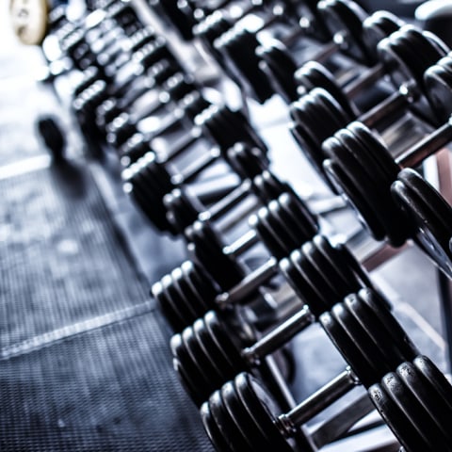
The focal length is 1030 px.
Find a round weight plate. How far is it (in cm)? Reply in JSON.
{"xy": [379, 176], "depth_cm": 164.1}
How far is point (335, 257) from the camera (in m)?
1.71
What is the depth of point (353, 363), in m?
1.54
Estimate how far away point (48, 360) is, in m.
2.29
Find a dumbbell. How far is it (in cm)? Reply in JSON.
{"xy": [248, 351], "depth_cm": 177.2}
